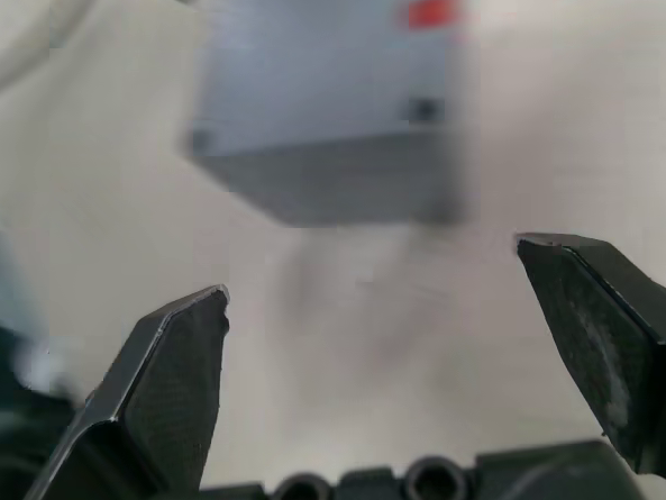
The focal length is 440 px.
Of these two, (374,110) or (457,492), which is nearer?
(457,492)

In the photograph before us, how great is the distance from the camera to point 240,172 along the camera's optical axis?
0.380 ft

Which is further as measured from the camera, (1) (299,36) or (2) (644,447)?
(1) (299,36)

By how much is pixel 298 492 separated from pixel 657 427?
5.3cm

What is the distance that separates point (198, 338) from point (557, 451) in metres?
0.07

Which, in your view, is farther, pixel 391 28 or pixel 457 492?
pixel 391 28

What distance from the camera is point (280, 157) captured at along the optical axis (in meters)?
0.11

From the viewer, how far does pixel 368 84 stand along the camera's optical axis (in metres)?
0.10

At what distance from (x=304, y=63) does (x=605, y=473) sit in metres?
0.10

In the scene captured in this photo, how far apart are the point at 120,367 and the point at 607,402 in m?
0.08

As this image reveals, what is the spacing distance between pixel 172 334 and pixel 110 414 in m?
0.02

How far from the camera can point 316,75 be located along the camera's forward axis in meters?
0.10

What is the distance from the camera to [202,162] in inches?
4.37

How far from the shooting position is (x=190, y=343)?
8.4cm

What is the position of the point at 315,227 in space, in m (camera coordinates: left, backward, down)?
(0.006, -0.148, -0.007)

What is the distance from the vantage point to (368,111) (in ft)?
0.32

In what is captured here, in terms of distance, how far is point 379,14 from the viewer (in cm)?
10.4

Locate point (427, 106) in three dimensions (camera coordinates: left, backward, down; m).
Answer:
(-0.020, -0.093, -0.031)

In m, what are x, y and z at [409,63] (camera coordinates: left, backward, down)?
(-0.017, -0.098, -0.042)

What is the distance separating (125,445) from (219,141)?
0.232ft

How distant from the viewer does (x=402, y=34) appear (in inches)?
3.98
